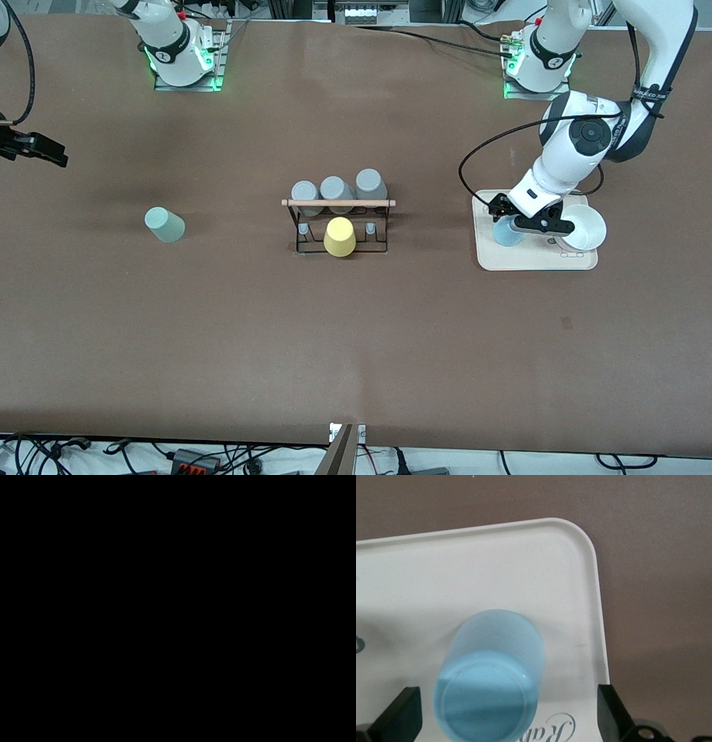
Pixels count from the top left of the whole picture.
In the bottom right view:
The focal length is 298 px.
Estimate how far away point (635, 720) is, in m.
0.243
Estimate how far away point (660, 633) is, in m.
0.244
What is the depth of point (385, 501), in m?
0.229
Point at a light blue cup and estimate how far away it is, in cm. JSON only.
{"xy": [488, 681], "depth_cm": 15.1}
